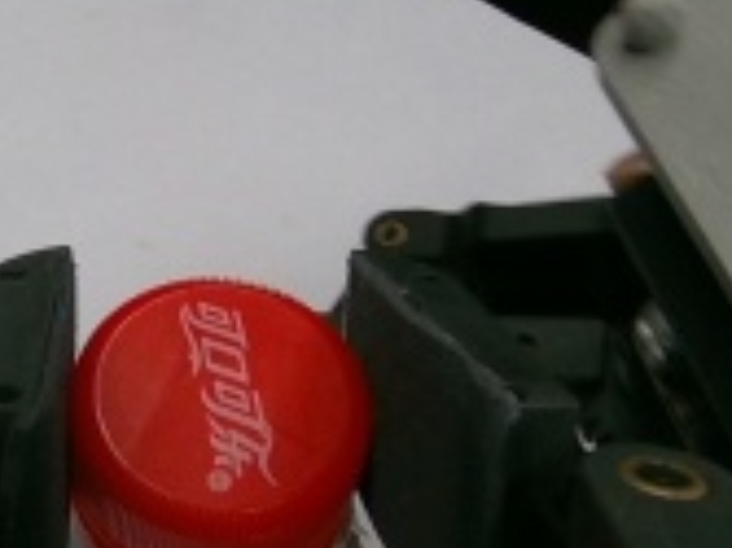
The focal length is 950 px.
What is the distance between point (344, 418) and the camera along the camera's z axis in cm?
9.8

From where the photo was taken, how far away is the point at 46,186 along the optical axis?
0.344 m

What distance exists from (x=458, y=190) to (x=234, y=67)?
0.109 metres

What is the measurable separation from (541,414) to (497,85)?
15.50 inches

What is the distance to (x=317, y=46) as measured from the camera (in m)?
0.443

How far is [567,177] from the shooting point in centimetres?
43.3

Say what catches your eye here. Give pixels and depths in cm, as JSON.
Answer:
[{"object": "red cap", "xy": [221, 414], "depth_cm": 9.4}]

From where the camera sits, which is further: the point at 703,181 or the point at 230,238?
the point at 230,238

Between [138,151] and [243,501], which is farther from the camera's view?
[138,151]

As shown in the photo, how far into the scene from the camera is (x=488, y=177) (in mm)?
419

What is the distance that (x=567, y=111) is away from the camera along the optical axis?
1.519 ft

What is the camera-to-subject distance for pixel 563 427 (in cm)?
8.3

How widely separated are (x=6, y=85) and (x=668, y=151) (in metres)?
0.318

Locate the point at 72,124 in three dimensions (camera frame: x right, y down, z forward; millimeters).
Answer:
(-116, -60, 367)

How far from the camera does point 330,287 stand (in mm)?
356

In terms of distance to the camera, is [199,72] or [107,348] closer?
[107,348]

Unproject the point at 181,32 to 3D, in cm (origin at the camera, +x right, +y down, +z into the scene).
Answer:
(-8.2, -10.7, 42.2)
